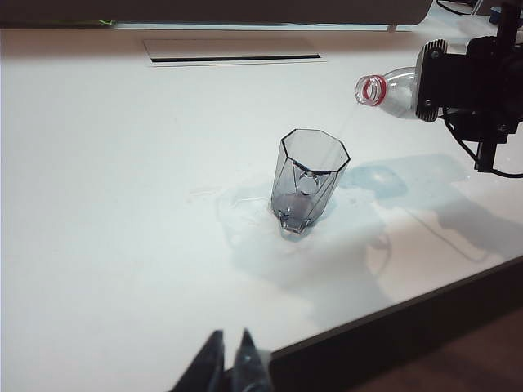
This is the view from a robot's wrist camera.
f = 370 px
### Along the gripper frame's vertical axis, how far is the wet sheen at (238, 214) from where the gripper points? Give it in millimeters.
down 170

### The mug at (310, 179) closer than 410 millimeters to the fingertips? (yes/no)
Yes.

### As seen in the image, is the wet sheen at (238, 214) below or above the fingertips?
Above.

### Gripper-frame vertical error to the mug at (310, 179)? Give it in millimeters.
down 100

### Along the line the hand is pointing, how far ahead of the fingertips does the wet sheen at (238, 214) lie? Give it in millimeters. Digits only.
339

